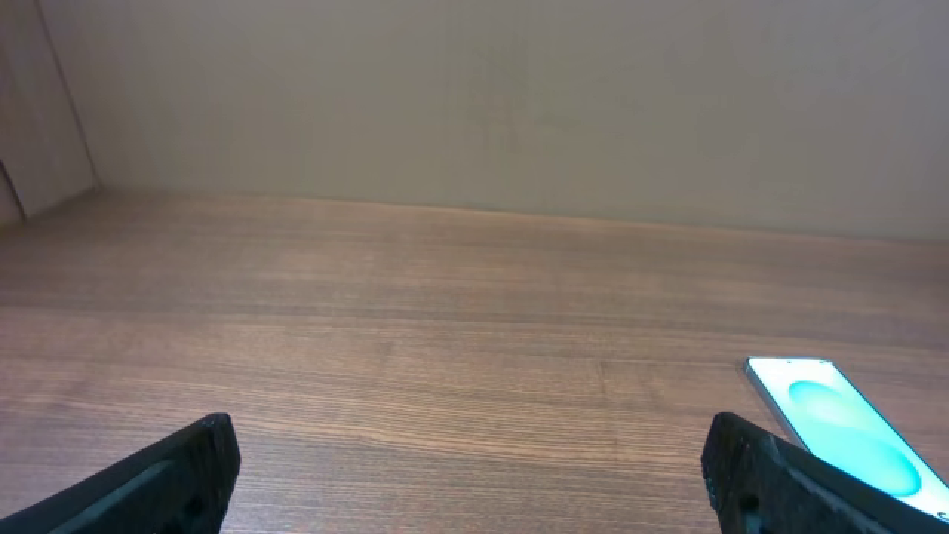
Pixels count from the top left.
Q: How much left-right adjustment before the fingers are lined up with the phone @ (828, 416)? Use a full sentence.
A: Centering the tool tip on the phone @ (828, 416) calls for a sideways translation of 24.4 centimeters right.
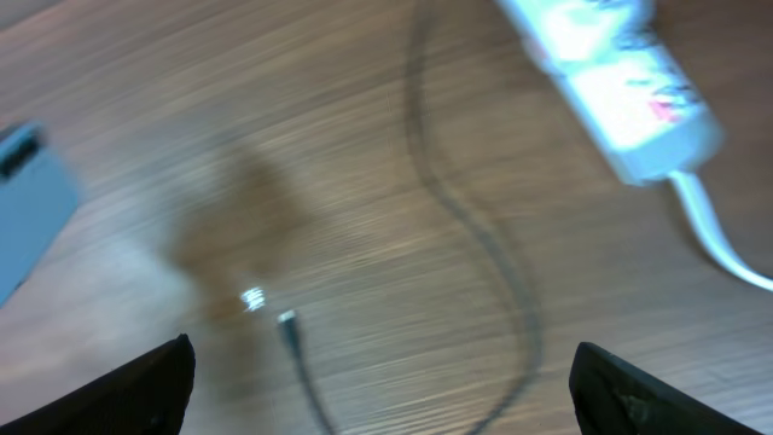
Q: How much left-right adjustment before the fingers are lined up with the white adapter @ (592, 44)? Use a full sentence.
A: Centering the tool tip on the white adapter @ (592, 44) calls for a sideways translation of 14.6 centimeters right.
